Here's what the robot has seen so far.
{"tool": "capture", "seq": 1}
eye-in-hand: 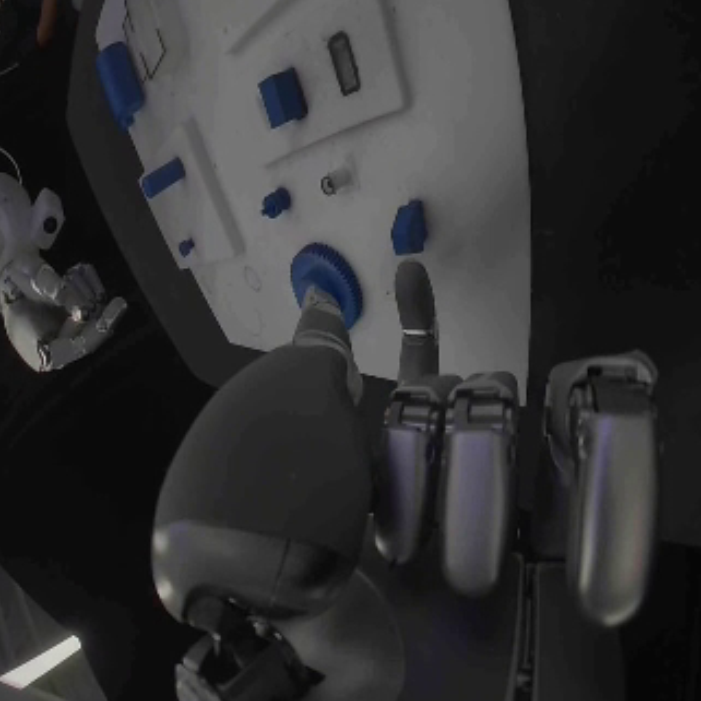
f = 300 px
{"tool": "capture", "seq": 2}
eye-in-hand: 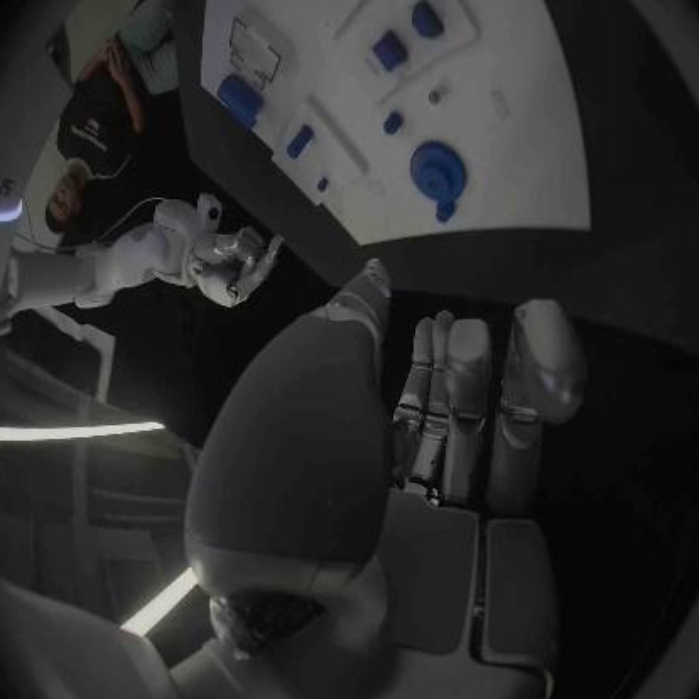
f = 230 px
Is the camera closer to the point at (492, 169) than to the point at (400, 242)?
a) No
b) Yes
b) Yes
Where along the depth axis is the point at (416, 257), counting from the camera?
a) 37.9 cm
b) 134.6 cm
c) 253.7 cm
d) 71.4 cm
a) 37.9 cm
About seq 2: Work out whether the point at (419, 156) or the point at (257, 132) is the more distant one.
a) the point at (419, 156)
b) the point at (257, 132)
b) the point at (257, 132)
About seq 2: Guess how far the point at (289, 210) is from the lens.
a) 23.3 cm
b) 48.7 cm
b) 48.7 cm
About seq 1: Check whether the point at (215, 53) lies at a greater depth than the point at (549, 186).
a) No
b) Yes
b) Yes
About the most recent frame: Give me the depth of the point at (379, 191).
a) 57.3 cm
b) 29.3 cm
b) 29.3 cm
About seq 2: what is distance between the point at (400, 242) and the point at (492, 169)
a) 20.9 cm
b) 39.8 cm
a) 20.9 cm
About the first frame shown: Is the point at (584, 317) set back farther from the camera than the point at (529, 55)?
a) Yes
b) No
a) Yes
